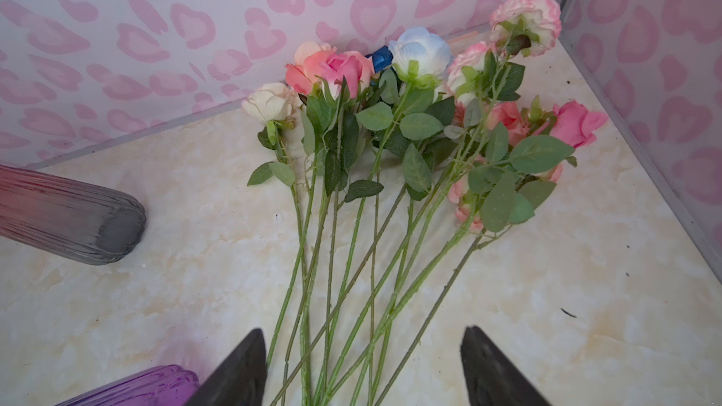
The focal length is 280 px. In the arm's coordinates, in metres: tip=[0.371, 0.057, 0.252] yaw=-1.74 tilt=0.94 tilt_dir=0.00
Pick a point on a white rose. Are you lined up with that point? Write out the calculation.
White rose: pixel (270, 104)
Going straight down, the gripper lands at: (407, 334)
Gap right in the image ≈ -0.175 m
Gap up in the image ≈ 0.285 m
Image right, in the arm's axes = (cos(yaw), sin(yaw)) = (cos(-1.74), sin(-1.74)) = (-0.168, -0.986)
Image up, in the arm's axes = (-sin(yaw), cos(yaw)) = (0.986, -0.168)
Move = gap right · image right + gap up · image up = -0.175 · (-0.168, -0.986) + 0.285 · (0.986, -0.168) = (0.310, 0.125) m
Goal = tip + move = (0.371, 0.057) + (0.310, 0.125) = (0.681, 0.182) m
Length of the move = √(0.310² + 0.125²) = 0.334 m
Lined up (within 0.02 m)? 0.334 ≥ 0.02, so no
